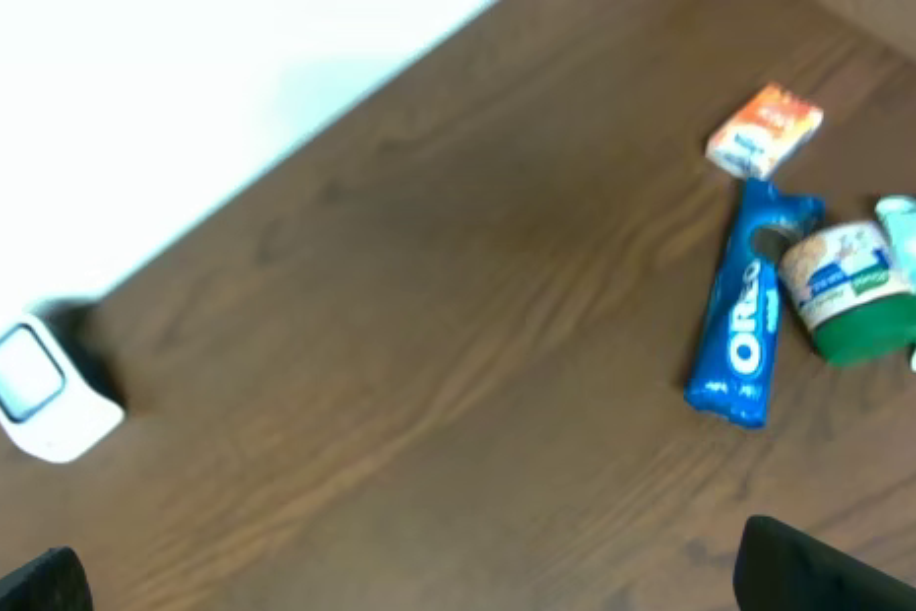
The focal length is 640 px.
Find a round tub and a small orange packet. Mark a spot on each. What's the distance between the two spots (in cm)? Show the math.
Round tub: pixel (844, 286), depth: about 45.0 cm
Small orange packet: pixel (765, 135), depth: about 51.6 cm
Offset in the image plane: about 13.1 cm
Depth offset = 51.6 - 45.0 = 6.6 cm
Distance = sqrt(offset in the image plane^2 + depth offset^2) = sqrt(13.1^2 + 6.6^2) = 14.7 cm
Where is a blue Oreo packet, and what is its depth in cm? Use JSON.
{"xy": [737, 324], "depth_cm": 47.4}
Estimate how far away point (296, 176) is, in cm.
67.2
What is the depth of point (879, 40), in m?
0.537
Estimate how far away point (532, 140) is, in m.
0.605
